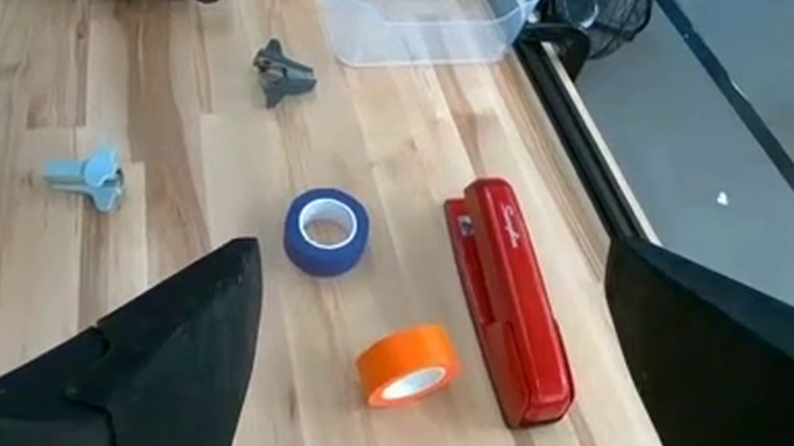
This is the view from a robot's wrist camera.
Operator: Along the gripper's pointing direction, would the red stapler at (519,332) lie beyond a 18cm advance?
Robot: Yes
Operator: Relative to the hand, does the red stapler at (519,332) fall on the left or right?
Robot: Right, that's it.
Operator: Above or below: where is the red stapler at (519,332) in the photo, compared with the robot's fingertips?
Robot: The red stapler at (519,332) appears below the robot's fingertips in the photo.
